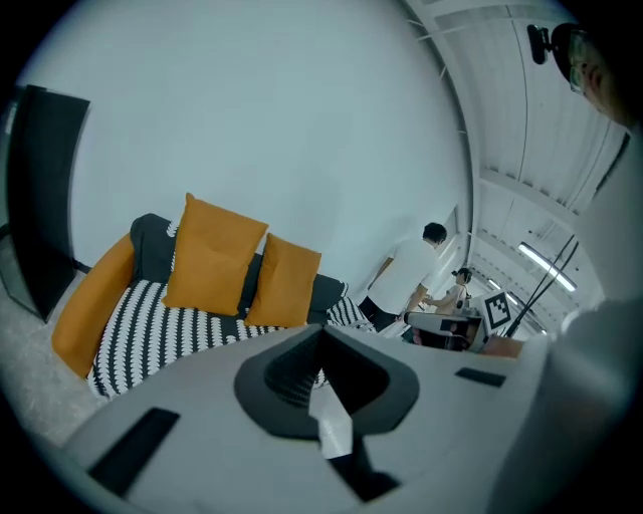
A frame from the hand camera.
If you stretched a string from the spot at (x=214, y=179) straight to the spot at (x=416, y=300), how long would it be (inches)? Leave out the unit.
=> 65.1
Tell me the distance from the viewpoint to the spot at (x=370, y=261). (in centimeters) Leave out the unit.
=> 133.8
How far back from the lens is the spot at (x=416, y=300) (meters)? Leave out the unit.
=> 1.193
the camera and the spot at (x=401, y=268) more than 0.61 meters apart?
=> yep
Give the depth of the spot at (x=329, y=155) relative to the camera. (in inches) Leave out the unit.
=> 29.2
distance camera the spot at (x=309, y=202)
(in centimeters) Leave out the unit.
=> 83.8
